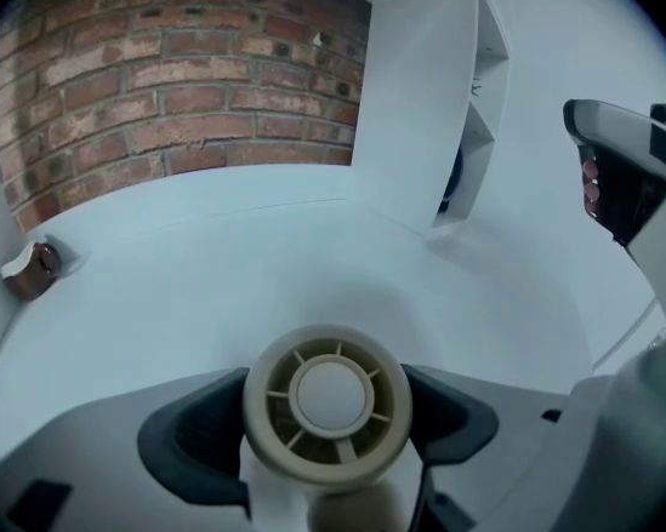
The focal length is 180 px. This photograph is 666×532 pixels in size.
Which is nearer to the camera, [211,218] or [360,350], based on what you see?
[360,350]

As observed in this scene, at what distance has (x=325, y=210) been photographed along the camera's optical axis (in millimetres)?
371

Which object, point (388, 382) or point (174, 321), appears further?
point (174, 321)

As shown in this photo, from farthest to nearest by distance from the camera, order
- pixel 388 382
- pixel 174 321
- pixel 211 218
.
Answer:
pixel 211 218 > pixel 174 321 > pixel 388 382

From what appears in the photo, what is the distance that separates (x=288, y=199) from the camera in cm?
37.0

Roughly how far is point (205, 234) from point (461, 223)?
2.015 ft

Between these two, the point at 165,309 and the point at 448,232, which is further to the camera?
the point at 448,232

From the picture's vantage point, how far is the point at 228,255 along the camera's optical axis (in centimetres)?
21.4

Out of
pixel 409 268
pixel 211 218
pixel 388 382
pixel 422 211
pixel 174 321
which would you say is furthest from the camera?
pixel 422 211

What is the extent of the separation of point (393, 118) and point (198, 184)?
380mm

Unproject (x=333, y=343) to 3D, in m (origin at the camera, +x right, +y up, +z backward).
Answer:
(0.000, -0.039, -0.087)

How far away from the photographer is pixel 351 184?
445 millimetres

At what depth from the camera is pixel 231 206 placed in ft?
1.01

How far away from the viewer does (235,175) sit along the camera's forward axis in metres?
0.29

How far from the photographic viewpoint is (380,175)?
375 millimetres

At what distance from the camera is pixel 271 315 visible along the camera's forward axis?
0.16 meters

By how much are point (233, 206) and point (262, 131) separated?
0.634ft

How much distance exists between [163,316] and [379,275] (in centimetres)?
23.9

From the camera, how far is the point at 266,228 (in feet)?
0.91

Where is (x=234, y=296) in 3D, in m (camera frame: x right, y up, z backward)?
(-0.097, -0.029, -0.166)

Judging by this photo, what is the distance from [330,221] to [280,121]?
0.27 meters

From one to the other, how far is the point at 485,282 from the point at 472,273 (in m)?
0.03

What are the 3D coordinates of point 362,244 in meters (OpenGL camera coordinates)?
(0.045, 0.034, -0.281)
